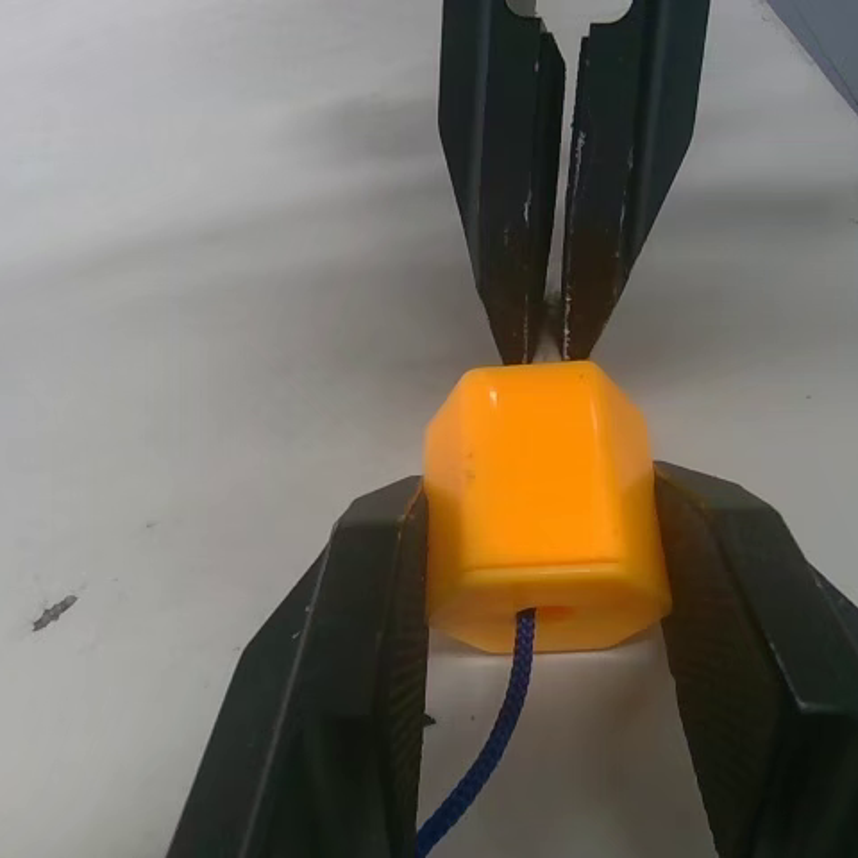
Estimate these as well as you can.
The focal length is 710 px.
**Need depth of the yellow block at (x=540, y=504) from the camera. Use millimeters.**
82

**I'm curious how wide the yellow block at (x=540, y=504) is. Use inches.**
1.1

